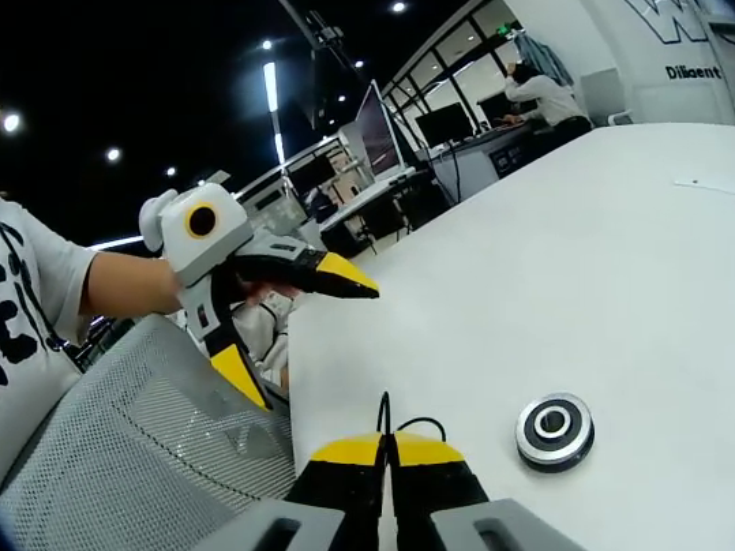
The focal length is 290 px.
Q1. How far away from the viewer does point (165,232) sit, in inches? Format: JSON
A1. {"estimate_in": 7.0}

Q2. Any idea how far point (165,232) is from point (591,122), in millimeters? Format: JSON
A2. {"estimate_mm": 2439}

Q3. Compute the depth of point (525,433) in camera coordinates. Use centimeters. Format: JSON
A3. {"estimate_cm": 11.5}

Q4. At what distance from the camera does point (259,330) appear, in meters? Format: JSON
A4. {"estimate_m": 0.820}

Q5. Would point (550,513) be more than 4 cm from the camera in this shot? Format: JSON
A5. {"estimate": true}

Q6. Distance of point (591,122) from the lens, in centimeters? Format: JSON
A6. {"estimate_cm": 141.9}

